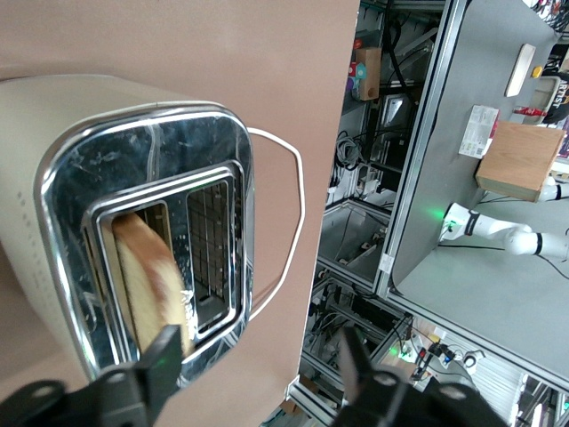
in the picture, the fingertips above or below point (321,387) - above
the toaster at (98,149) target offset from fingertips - left 0.090 metres, up 0.092 metres, forward 0.031 metres
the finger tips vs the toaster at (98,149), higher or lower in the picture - lower
